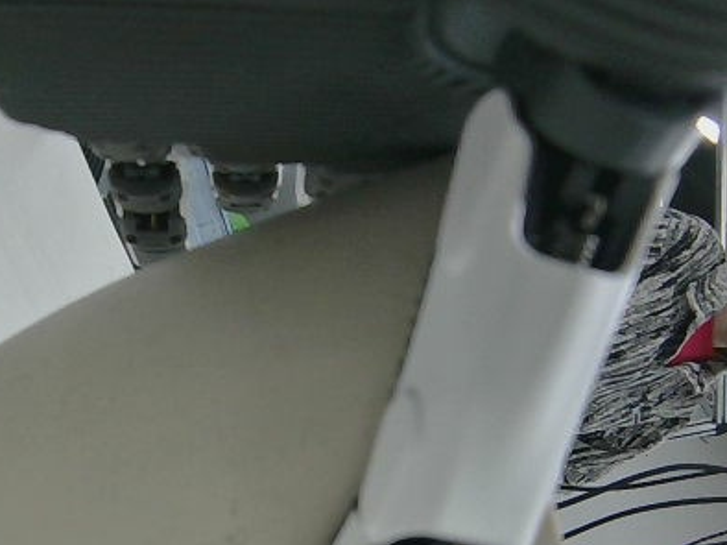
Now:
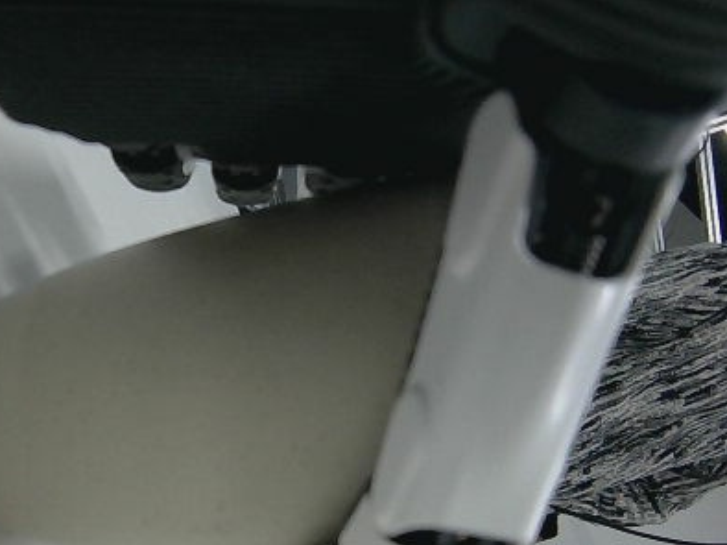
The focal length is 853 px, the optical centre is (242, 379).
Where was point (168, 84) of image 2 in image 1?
on the gripper
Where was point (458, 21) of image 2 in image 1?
on the gripper
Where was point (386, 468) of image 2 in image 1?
moved
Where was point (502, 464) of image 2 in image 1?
moved
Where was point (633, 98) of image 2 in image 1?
on the gripper
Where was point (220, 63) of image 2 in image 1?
on the gripper
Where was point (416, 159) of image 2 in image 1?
on the gripper
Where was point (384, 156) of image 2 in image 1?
on the gripper
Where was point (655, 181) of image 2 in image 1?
on the gripper
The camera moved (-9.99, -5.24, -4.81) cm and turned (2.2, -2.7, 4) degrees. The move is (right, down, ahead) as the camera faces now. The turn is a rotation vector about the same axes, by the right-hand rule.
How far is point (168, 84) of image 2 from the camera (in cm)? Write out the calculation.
Same point in image 1: it moves with the camera, so can't triangulate
Depth ≈ 9.1 cm
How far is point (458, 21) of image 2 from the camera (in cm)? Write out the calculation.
Same point in image 1: it moves with the camera, so can't triangulate
Depth ≈ 7.7 cm
